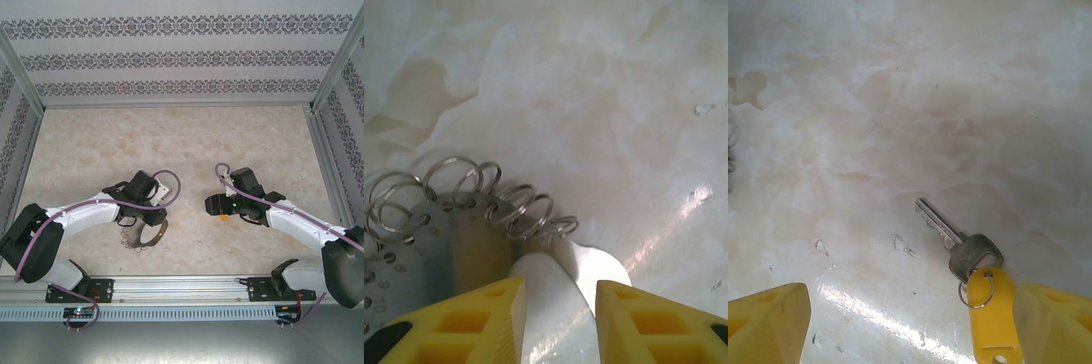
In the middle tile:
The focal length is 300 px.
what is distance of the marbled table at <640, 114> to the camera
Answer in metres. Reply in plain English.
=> The marbled table at <640, 114> sits 0.136 metres from the camera.
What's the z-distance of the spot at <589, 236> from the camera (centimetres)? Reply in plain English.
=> From the viewpoint of this photo, the spot at <589, 236> is 13.2 centimetres away.
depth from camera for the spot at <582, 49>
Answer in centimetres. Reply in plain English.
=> The depth of the spot at <582, 49> is 13.3 centimetres.
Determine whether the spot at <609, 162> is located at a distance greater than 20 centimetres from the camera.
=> No.
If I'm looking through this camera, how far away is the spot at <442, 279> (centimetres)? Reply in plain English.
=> The estimated depth of the spot at <442, 279> from the camera is 12.2 centimetres.
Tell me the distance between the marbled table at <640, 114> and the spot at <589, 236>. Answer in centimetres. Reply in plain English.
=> The segment joining the marbled table at <640, 114> and the spot at <589, 236> has a length of 6.1 centimetres.
